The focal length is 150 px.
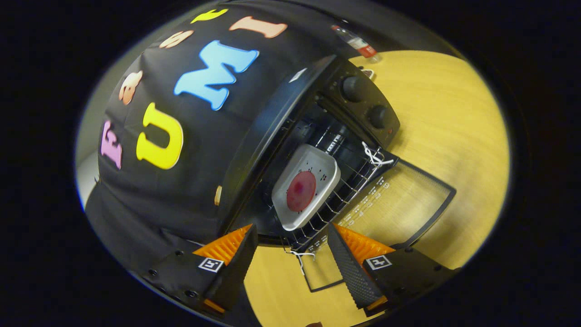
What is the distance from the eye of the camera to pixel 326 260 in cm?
21.8

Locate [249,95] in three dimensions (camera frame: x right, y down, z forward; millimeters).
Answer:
(-187, -355, 533)

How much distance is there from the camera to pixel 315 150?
0.801 feet

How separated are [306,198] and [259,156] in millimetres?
106

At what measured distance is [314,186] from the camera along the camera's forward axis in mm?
212

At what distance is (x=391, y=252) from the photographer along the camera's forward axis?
6.7 centimetres

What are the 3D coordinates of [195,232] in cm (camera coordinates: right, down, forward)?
(-62.2, 45.8, 70.6)

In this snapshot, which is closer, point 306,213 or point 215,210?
point 306,213

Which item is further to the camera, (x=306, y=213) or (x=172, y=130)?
(x=172, y=130)

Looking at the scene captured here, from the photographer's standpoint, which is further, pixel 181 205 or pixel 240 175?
pixel 181 205

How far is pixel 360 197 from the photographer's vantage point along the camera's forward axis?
22.6 centimetres

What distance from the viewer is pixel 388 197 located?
18.7 cm

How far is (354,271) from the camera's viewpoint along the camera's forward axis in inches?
2.56

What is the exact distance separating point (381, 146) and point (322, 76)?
0.473 ft

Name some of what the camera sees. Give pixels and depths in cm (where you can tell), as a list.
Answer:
- black toaster oven [290, 122]: 14.4 cm
- wooden table [458, 131]
- clear bottle [356, 43]
- white square plate [313, 170]: 23.0 cm
- wire rack [349, 190]

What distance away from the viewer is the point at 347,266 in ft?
0.25

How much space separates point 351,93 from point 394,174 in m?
0.15

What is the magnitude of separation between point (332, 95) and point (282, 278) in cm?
43.0
